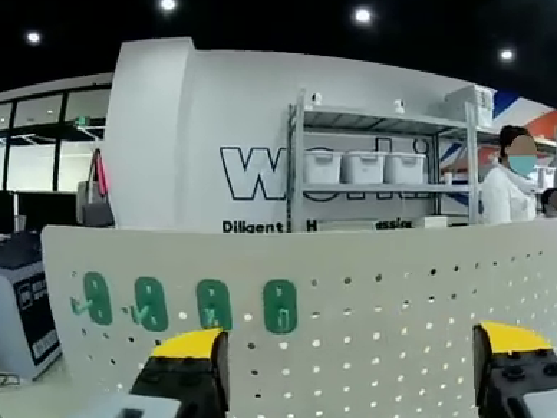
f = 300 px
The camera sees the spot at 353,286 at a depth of 0.23 meters.
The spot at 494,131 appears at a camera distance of 2.27 meters.
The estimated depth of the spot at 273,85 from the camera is 2.64 meters.
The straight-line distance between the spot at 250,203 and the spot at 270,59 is 1.35 meters.
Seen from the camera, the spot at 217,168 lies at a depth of 2.61 meters.
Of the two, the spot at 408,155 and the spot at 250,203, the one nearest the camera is the spot at 408,155.
